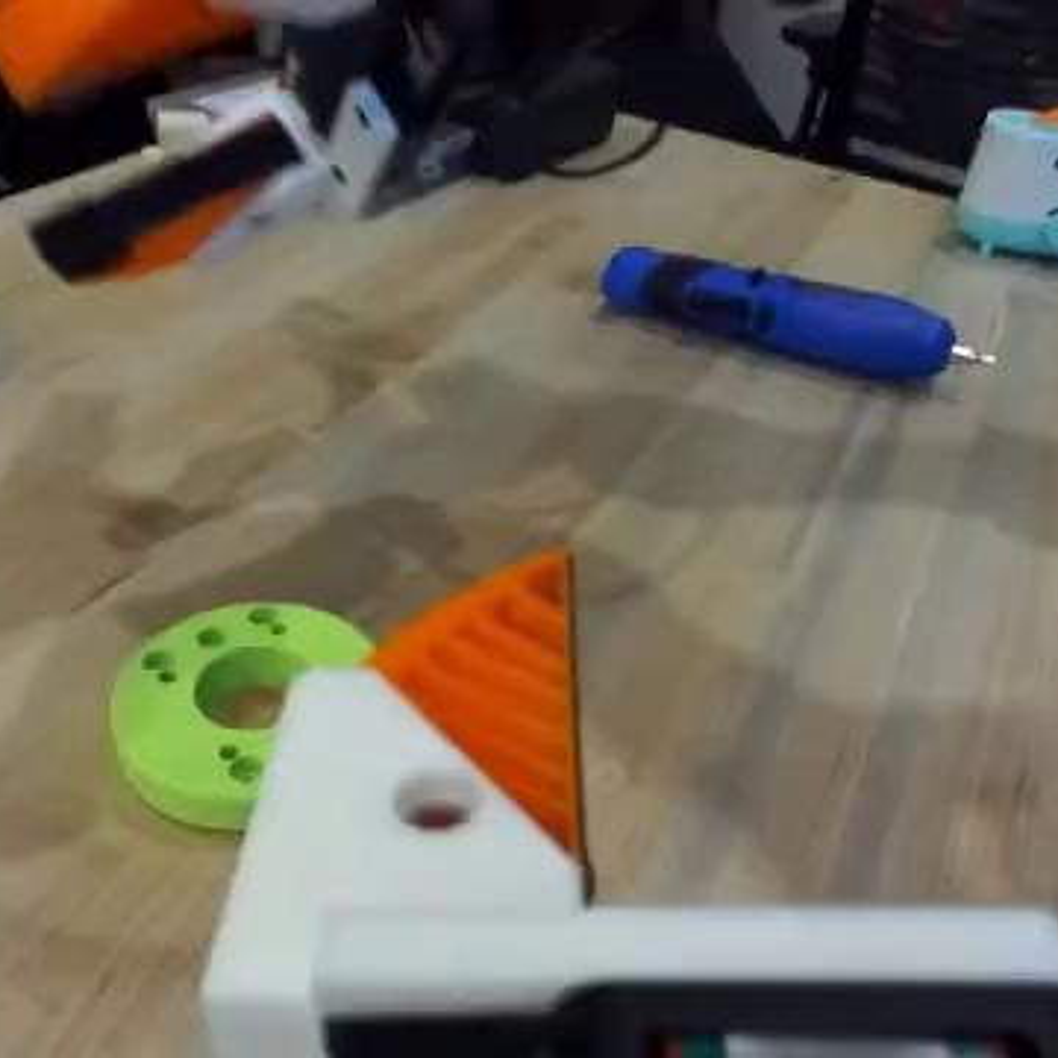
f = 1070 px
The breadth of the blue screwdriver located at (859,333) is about 1.6 in.
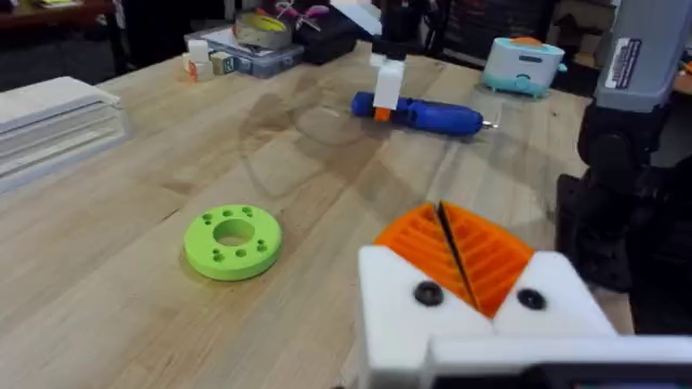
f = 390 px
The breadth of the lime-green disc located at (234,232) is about 3.4 in.
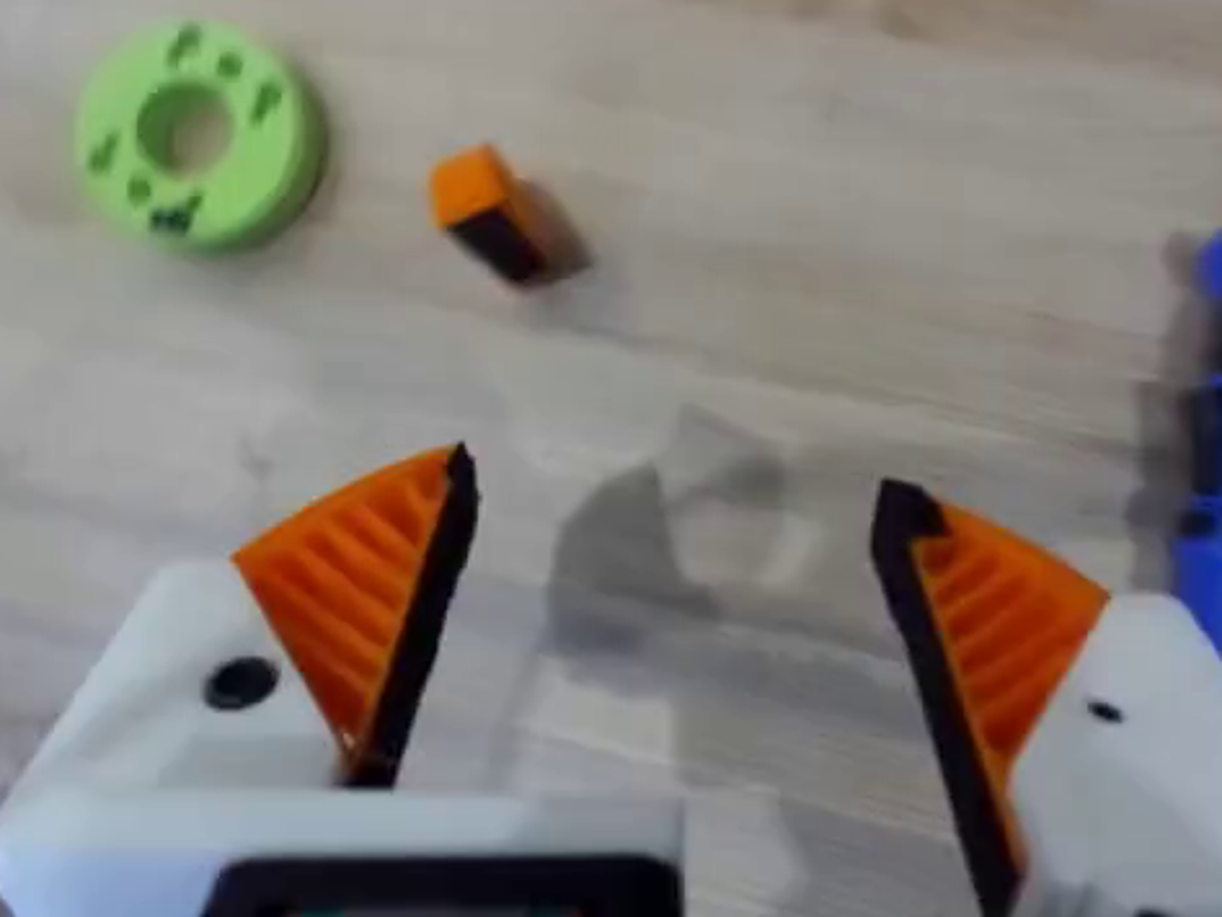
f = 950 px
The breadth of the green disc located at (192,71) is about 3.5 in.
